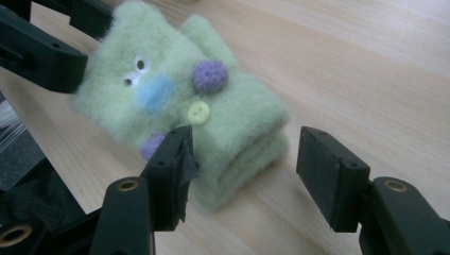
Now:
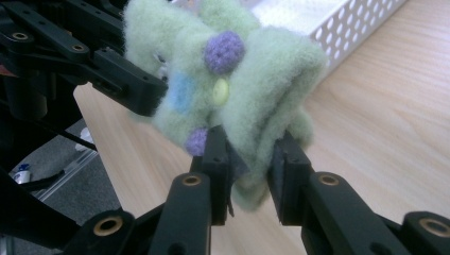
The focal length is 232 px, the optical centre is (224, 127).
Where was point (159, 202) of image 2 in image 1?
[59, 100]
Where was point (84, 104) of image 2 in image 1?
out of view
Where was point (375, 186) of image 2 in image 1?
[301, 35]
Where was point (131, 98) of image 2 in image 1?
moved
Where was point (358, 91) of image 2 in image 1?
out of view
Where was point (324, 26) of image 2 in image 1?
out of view
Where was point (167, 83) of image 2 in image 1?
moved
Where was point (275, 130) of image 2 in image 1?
moved
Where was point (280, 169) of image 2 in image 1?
on the gripper
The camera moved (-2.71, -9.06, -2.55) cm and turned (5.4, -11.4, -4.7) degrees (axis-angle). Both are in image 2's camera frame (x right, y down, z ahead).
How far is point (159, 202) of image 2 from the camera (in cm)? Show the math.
Match in image 1: (59, 100)
Lens distortion: small
With the camera's turn undone = (59, 100) rotated by (-5.4, 11.4, 4.7) degrees = (123, 114)
Disparity in y = 114 − 202 = -88 px
Pixels from centre = 114 − 127 = -13 px
Depth = (focal length × move down − pixels from centre × move ahead) / disparity = (232 × (-9.06) − (-13) × (-2.55)) / (-88) = (-2101.92 − 33.15) / (-88) = -2135.07 / (-88) = 24.3 cm
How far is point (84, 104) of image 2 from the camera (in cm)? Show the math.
Match in image 1: out of view, so can't triangulate
Depth by eye ≈ 40.0 cm
